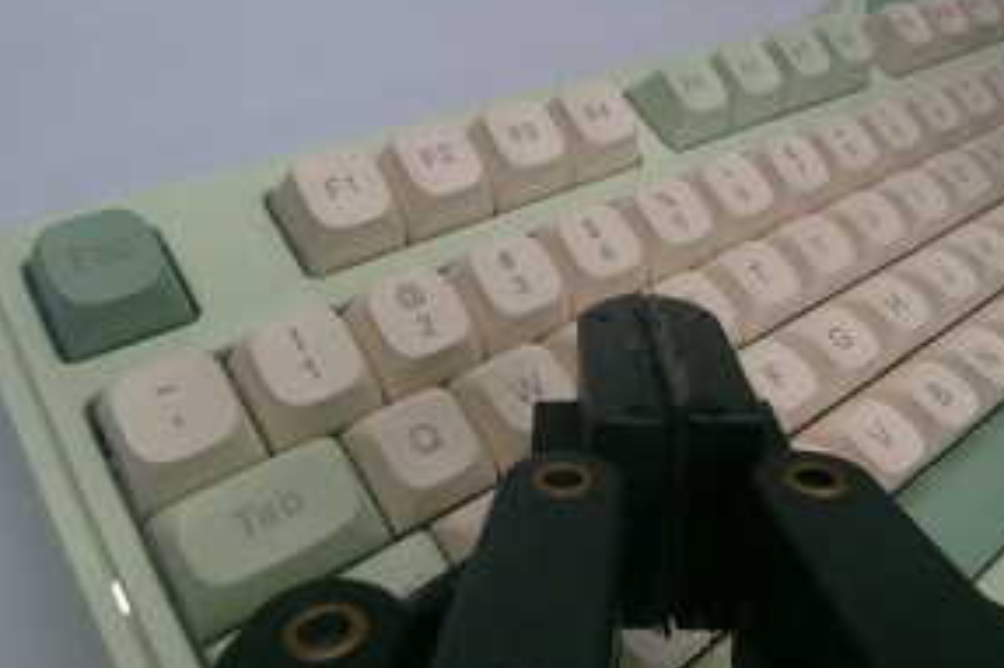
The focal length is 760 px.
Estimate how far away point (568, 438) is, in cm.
8.8
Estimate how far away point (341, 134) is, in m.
0.191
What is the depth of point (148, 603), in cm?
9.6
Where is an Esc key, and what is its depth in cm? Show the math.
Position in the image: (106, 278)
Edges: (83, 213), (131, 345)
Size in pixels = √((131 − 83)² + (345 − 213)²) = 140 px
Actual size ≈ 2.0 cm
Depth = focal length × actual size / size in pixels = 760 × 2.0 / 140 = 10.9 cm
